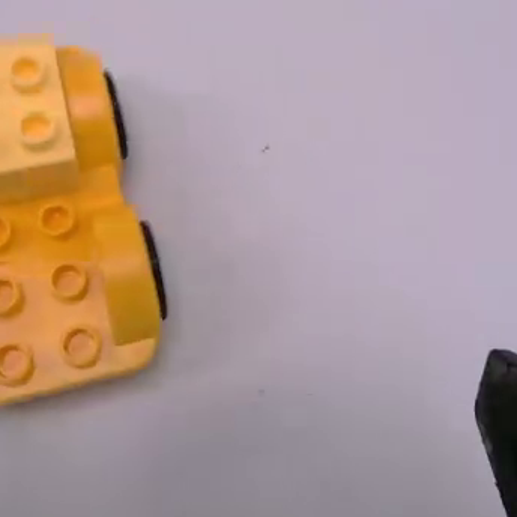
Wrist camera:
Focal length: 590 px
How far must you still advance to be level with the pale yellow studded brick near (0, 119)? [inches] About 2.5 in.
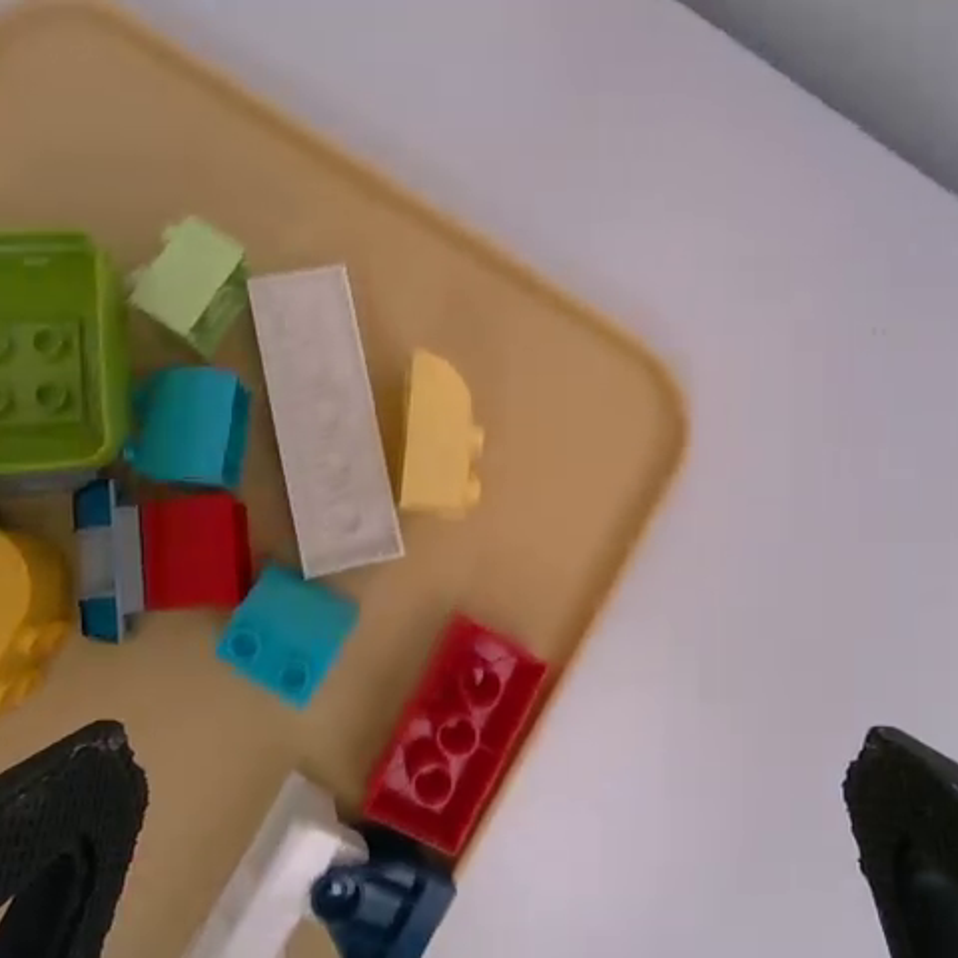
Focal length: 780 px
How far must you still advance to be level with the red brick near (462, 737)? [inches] About 4.3 in.
